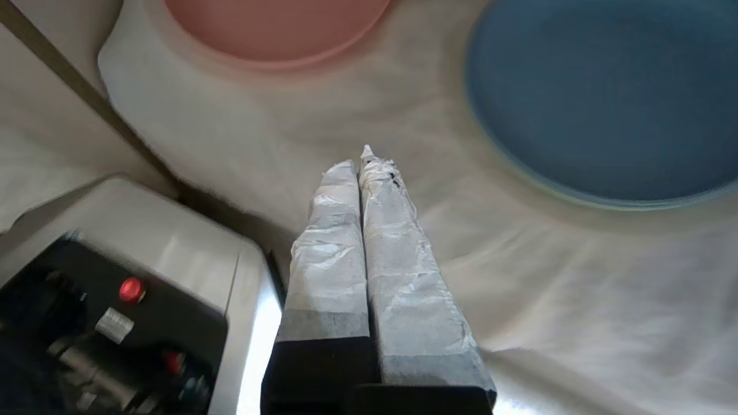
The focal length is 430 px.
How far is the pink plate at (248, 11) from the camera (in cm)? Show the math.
Real size: about 17.8 cm
Endpoints: (169, 11), (384, 11)
Size in pixels = 384 - 169 = 215 px
Distance = focal length * real size / size in pixels = 430 * 17.8 / 215 = 35.6 cm
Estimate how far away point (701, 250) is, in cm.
27.2
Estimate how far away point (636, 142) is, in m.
0.278
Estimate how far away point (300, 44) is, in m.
0.350
